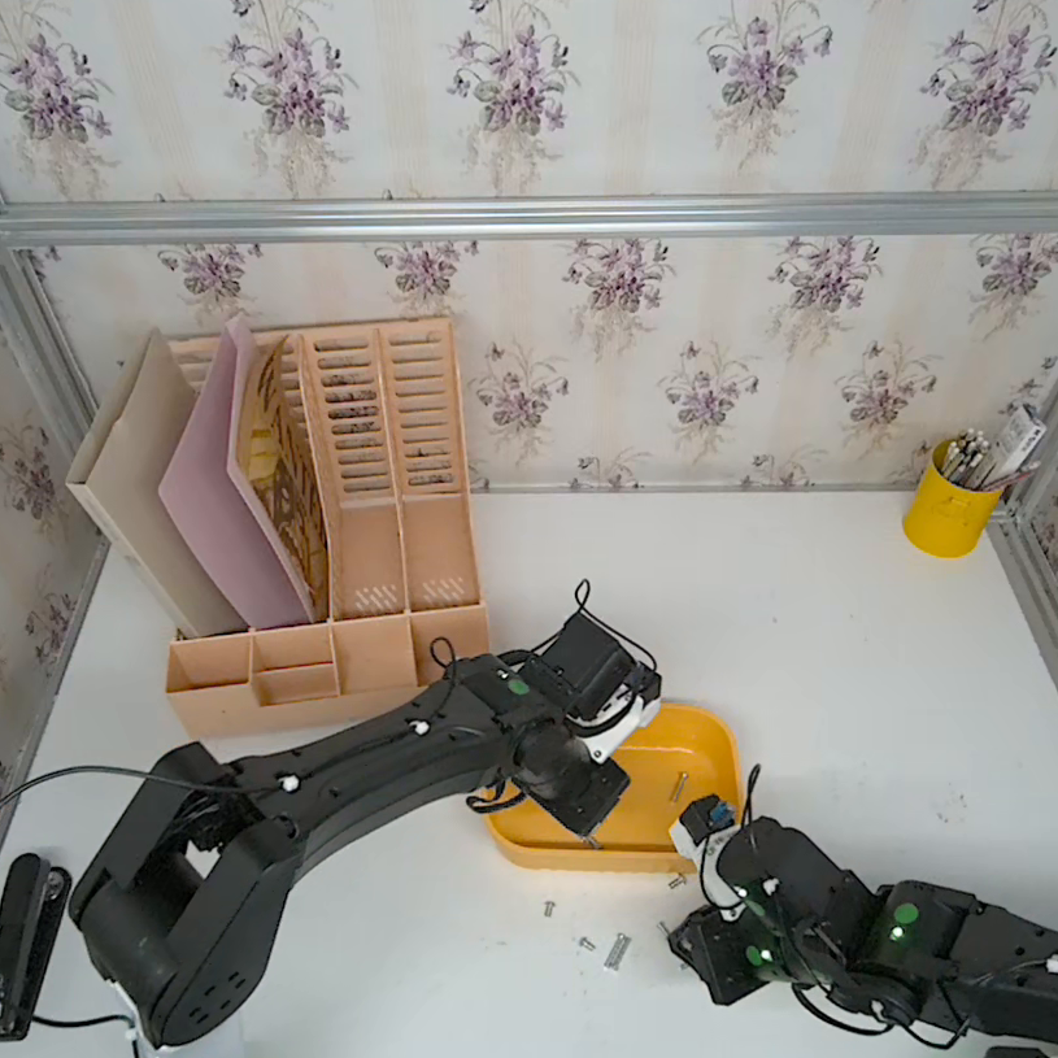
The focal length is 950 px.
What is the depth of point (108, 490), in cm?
83.0
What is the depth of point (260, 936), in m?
0.472
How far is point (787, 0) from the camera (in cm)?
84.9
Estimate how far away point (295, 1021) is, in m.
0.897
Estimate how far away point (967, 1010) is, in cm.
56.4
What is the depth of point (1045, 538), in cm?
123.7
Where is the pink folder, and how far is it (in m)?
(233, 548), 0.951 m
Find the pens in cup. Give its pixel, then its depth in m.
(995, 465), 1.092 m
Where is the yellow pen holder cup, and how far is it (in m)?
(947, 516), 1.115 m
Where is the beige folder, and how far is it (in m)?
(123, 467), 0.848 m
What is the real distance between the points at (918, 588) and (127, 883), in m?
0.970
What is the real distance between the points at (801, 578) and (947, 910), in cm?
59.7
